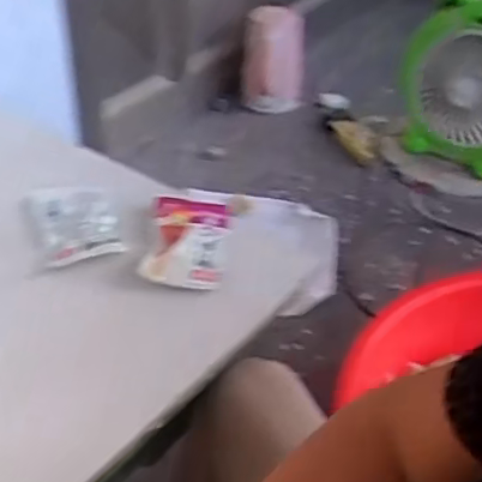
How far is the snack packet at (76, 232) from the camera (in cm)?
74.8
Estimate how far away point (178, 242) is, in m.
0.72
